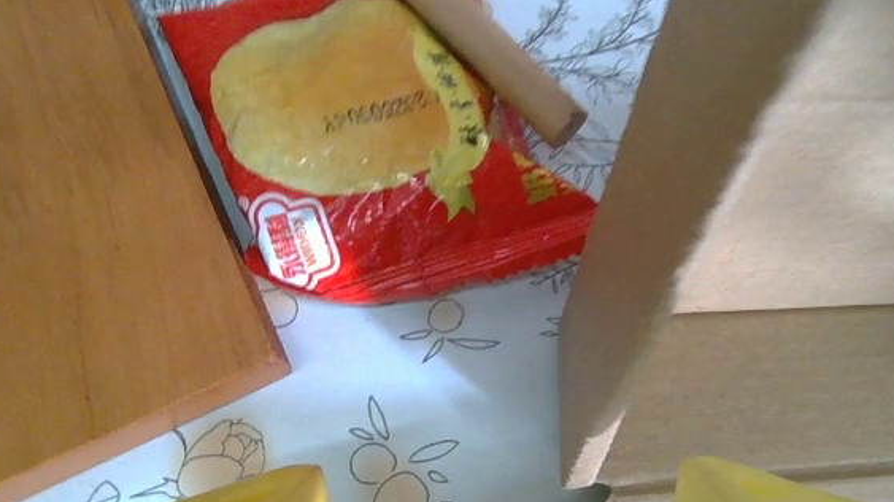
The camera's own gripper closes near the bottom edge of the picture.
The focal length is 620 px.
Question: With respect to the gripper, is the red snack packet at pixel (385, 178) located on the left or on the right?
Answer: Left, no doubt.

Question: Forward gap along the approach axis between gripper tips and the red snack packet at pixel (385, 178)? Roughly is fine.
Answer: Approximately 2 inches.

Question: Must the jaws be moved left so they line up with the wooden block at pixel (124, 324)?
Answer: yep

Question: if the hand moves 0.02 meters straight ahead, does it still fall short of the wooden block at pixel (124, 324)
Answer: yep

